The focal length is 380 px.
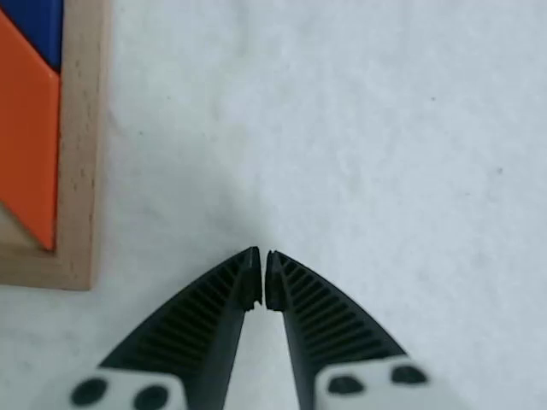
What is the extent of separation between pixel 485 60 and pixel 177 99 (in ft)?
0.330

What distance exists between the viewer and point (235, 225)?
0.127 metres

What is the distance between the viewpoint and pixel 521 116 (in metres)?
0.132

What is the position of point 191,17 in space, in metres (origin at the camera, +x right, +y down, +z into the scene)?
(-0.028, -0.056, 0.116)

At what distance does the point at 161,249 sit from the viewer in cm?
12.6

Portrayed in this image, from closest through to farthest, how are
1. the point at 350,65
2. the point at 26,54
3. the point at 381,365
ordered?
the point at 381,365, the point at 26,54, the point at 350,65

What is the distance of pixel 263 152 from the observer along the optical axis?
0.409ft

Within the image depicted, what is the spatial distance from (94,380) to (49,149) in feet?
0.215

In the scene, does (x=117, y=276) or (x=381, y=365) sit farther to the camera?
(x=117, y=276)

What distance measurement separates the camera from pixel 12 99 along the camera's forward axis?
0.104m

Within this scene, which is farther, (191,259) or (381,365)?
(191,259)

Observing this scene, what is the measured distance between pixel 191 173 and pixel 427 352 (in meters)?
0.106

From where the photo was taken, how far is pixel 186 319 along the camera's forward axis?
97mm

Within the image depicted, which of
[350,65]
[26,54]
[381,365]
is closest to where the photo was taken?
[381,365]

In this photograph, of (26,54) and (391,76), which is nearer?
(26,54)

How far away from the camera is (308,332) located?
9.2 cm

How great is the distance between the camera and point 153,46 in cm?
11.6

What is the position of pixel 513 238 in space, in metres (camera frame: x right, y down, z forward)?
(0.082, 0.012, 0.138)

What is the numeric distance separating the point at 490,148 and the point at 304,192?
0.065 metres

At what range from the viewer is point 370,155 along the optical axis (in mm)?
128

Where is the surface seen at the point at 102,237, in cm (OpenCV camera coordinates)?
(-5.8, 1.0, 12.4)

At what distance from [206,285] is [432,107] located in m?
0.092

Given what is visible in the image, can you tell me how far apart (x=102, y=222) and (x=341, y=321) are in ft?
0.264
